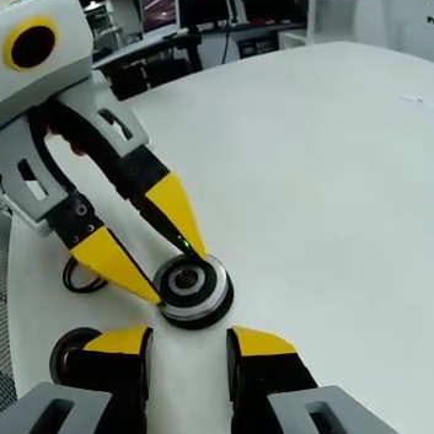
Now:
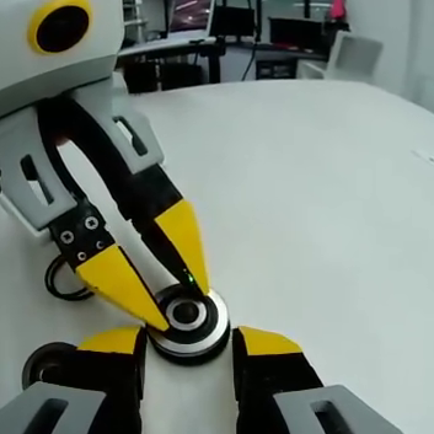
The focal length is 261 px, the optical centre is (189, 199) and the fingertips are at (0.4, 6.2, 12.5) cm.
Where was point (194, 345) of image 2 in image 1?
[196, 308]
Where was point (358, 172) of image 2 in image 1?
[345, 126]
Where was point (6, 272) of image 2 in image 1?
[28, 280]
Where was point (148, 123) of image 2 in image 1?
[130, 110]
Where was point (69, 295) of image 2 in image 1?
[85, 288]
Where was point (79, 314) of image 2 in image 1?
[96, 303]
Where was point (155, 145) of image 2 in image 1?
[139, 128]
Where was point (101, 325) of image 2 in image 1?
[116, 311]
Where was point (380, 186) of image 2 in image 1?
[369, 134]
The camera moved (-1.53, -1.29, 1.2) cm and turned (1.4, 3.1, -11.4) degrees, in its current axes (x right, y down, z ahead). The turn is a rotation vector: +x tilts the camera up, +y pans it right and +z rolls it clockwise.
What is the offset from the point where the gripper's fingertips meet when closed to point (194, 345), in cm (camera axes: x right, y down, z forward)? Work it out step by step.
Same point in image 1: (196, 308)
Lens distortion: too large to triangulate
Estimated depth: about 10.8 cm
Right of the camera: about 0.2 cm
Down from the camera: about 6.9 cm
Offset = (right, down, depth) - fingertips = (0.2, 6.9, 10.8) - (0.4, 6.2, 12.5) = (-0.2, 0.7, -1.7) cm
Is that point where the fingertips would close? yes
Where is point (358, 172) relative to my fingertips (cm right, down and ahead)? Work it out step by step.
Same point in image 1: (345, 126)
Lens distortion: significant, but it mostly cancels in the depth
With the camera's turn undone = (345, 126) rotated by (-1.4, -3.1, 11.4) degrees = (336, 165)
Disparity in x = 336 - 358 = -22 px
Pixels from centre = 336 - 189 = 147 px
Depth = (focal length * move right - pixels from centre * move ahead) / disparity = (261 * (-1.53) - 147 * 1.2) / (-22) = (-399.33 - 176.4) / (-22) = -575.73 / (-22) = 26.2 cm
Right of the camera: about 20.0 cm
Down from the camera: about -3.1 cm
Offset = (right, down, depth) - fingertips = (20.0, -3.1, 26.2) - (0.4, 6.2, 12.5) = (19.6, -9.3, 13.7) cm
Is that point where the fingertips would close? no
